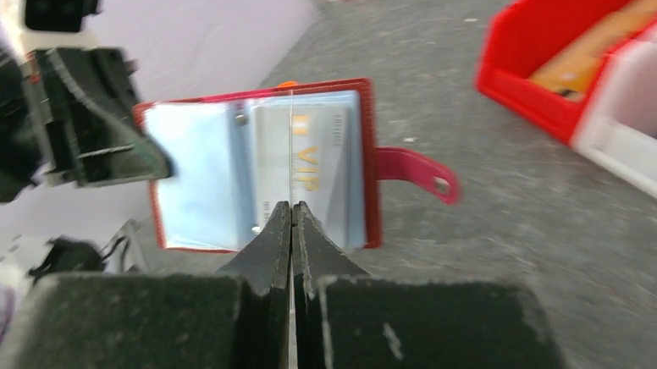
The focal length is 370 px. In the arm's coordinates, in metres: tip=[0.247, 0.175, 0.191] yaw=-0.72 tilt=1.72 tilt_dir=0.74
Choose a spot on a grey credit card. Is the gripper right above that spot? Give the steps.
Grey credit card: at (304, 174)
Spot straight below the gripper: (457, 358)
Offset right in the picture ≈ -0.018 m
Offset up in the picture ≈ 0.064 m
Picture right, in the arm's axes = (cos(yaw), sin(yaw)) = (cos(-0.72), sin(-0.72)) = (0.752, -0.659)
Picture up, in the arm's axes = (-sin(yaw), cos(yaw)) = (0.659, 0.752)
Move = offset right × picture right + offset up × picture up = -0.018 × (0.752, -0.659) + 0.064 × (0.659, 0.752) = (0.029, 0.060) m
Goal = tip + move = (0.247, 0.175) + (0.029, 0.060) = (0.276, 0.235) m
Distance to move = √(0.029² + 0.060²) = 0.067 m
Lined up (within 0.02 m)? 0.067 ≥ 0.02, so no
